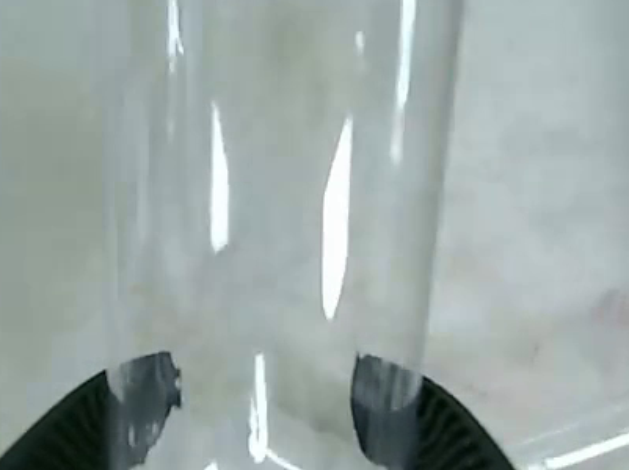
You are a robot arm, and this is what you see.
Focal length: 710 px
**If you stretched a string from the spot at 39,223 straight to the spot at 44,245, how long would it be?**
approx. 0.6 cm

**Of the two, the spot at 39,223 and the spot at 610,462, which one is farther back?**
the spot at 610,462

**depth of the spot at 509,0**
approx. 17.6 cm

**Camera distance of the spot at 130,146?**
approx. 16.1 cm

**Give an estimate of the distance between the spot at 509,0 and the spot at 130,146.**
approx. 9.7 cm

**Find the distance between the spot at 44,245 and the camera.**
approx. 17.1 cm

**Could you work out the distance between the spot at 515,143 and the spot at 610,462?**
approx. 9.7 cm

